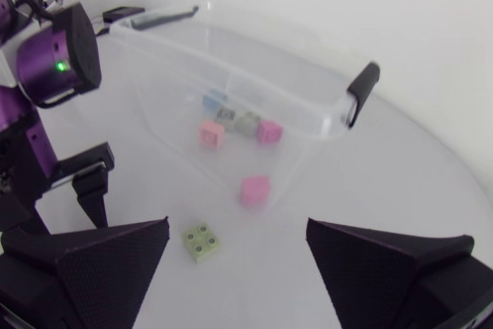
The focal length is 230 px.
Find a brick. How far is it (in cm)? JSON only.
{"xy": [200, 241], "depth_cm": 22.4}
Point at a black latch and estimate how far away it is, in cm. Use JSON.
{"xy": [362, 81], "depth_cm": 14.6}
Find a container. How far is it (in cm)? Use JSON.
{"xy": [229, 73], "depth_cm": 13.6}
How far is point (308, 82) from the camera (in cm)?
27.8
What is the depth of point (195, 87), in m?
0.165
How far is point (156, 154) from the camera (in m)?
0.315
